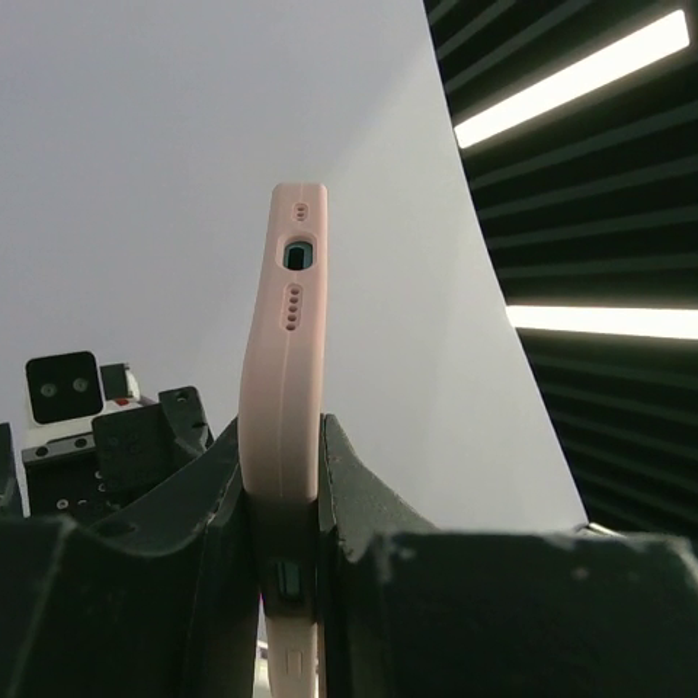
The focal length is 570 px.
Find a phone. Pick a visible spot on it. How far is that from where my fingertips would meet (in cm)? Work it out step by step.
Where the fingertips would meet: pixel (290, 421), depth ≈ 14.9 cm
Phone: pixel (285, 355), depth ≈ 8.3 cm
Forward = object depth − fingertip depth = 8.3 − 14.9 = -6.6 cm
Right of the fingertips ≈ 0.2 cm
Down from the fingertips ≈ -1.7 cm
Total distance = √(forward² + right² + down²) = √((-6.6)² + 0.2² + (-1.7)²) = 6.8 cm
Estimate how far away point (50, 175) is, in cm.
68.6
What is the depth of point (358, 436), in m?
0.841
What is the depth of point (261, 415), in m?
0.081
